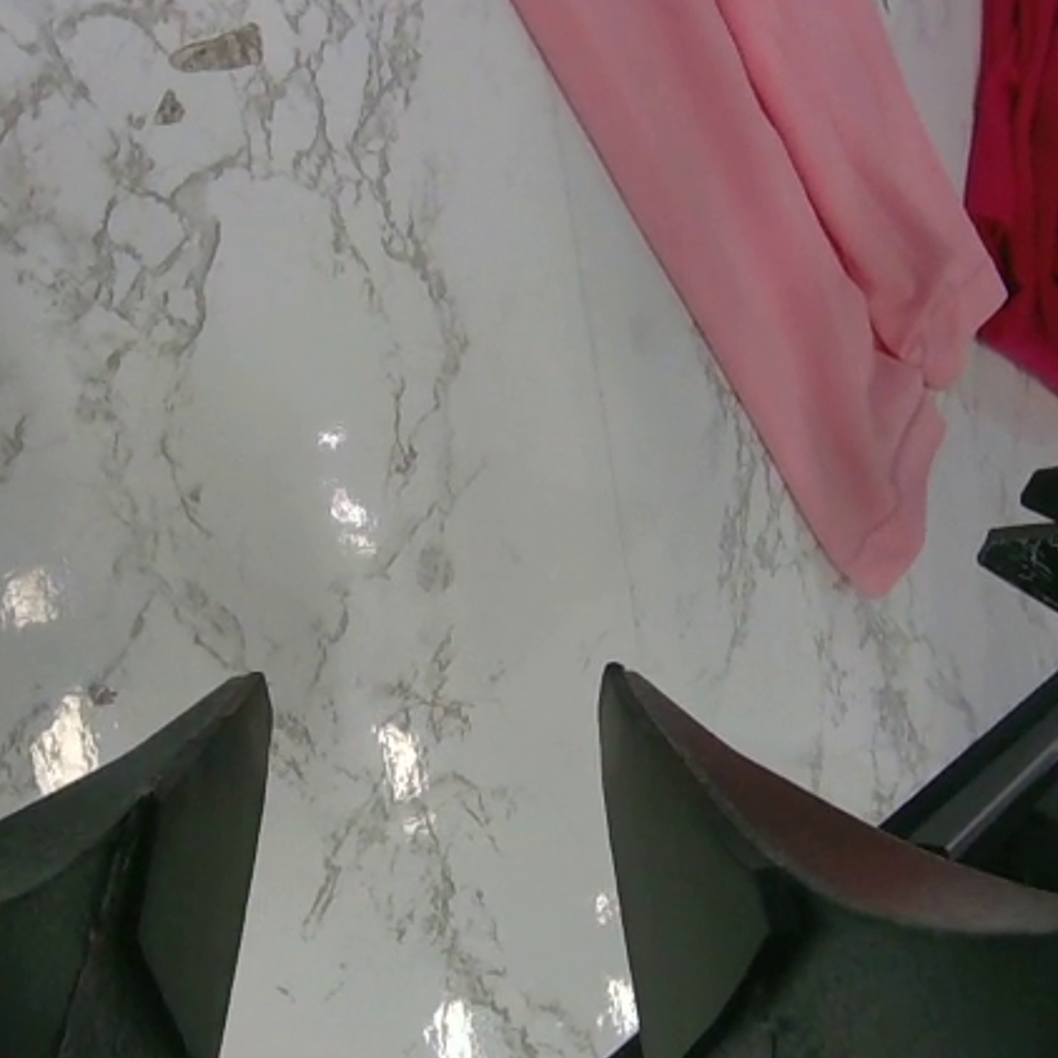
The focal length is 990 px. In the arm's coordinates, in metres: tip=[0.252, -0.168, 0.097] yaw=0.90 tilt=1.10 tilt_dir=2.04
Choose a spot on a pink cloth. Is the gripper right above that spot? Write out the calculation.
Pink cloth: at (740, 101)
Going straight down, the gripper lands at: (178, 681)
Offset right in the picture ≈ 0.203 m
Offset up in the picture ≈ 0.202 m
Picture right, in the arm's axes = (cos(yaw), sin(yaw)) = (cos(0.90), sin(0.90)) = (0.622, 0.783)
Picture up, in the arm's axes = (-sin(yaw), cos(yaw)) = (-0.783, 0.622)
Move = offset right × picture right + offset up × picture up = 0.203 × (0.622, 0.783) + 0.202 × (-0.783, 0.622) = (-0.032, 0.285) m
Goal = tip + move = (0.252, -0.168) + (-0.032, 0.285) = (0.220, 0.117) m
Distance to move = √((-0.032)² + 0.285²) = 0.287 m
Lined up (within 0.02 m)? 0.287 ≥ 0.02, so no
